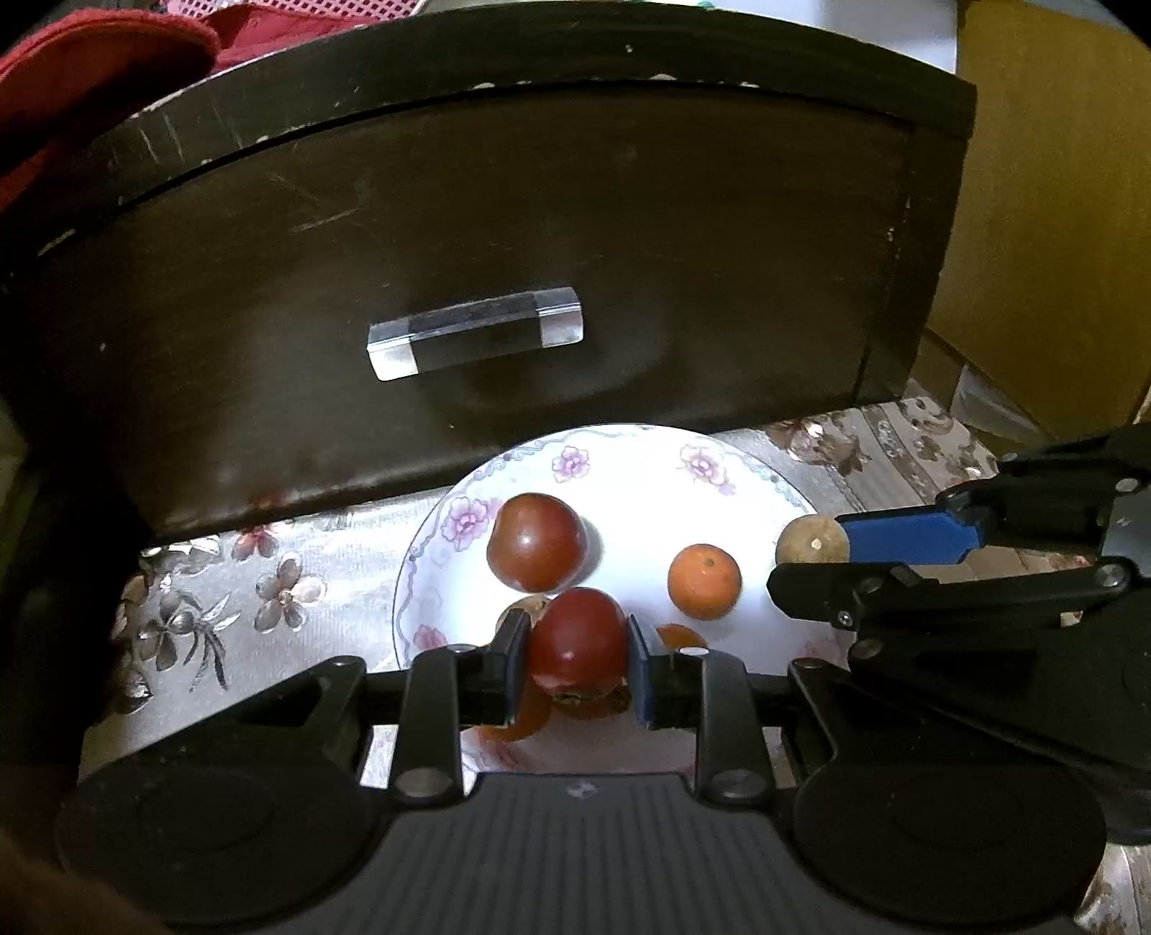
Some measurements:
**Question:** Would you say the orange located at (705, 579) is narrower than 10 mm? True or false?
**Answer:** False

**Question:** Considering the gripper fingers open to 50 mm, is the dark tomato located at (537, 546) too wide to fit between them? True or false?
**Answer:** False

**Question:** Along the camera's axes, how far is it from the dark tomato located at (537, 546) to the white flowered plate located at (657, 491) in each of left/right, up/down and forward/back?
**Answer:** Right by 54 mm, then up by 22 mm, then forward by 48 mm

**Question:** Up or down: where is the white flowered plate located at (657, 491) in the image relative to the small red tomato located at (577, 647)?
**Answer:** Up

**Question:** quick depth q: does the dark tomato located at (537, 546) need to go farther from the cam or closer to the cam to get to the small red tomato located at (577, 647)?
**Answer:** Closer

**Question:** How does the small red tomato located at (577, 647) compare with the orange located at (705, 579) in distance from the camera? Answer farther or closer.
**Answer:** Closer

